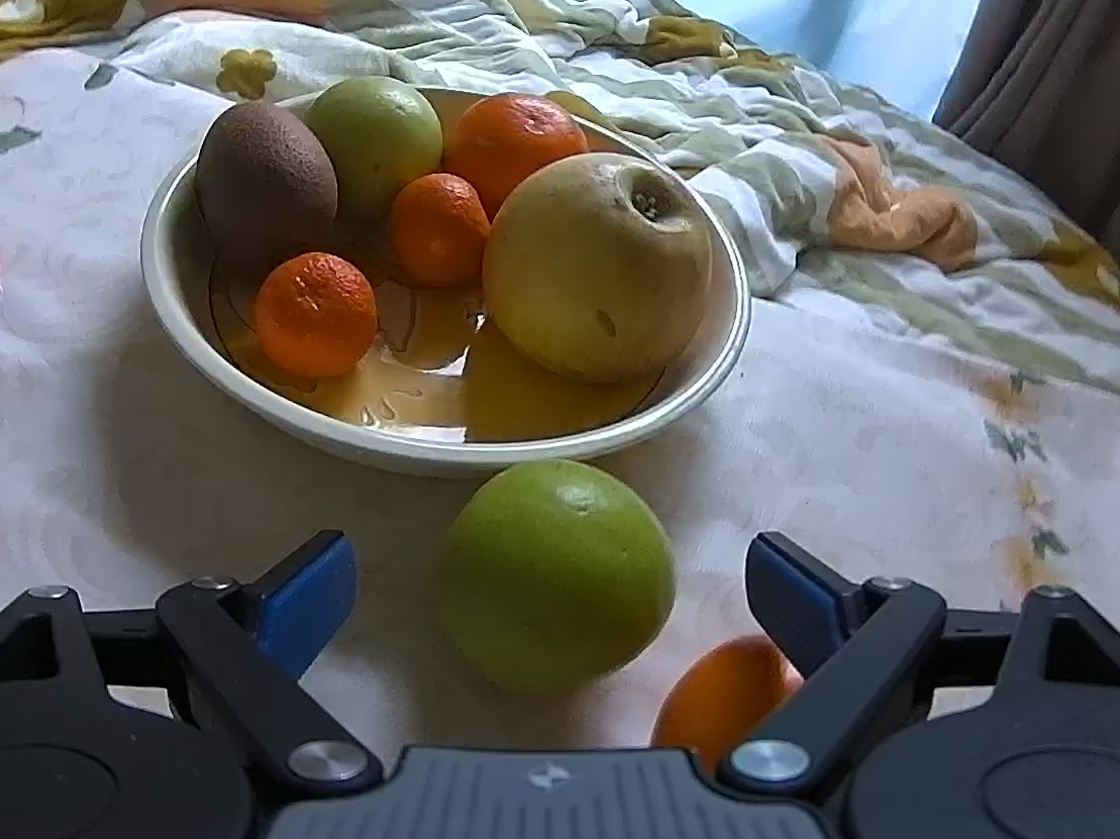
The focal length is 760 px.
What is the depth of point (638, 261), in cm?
20.4
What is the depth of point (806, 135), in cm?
76.7
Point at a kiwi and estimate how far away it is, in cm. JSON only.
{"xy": [263, 179], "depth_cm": 21.1}
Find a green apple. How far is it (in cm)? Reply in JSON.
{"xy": [554, 565], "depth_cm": 12.3}
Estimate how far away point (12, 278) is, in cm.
22.3
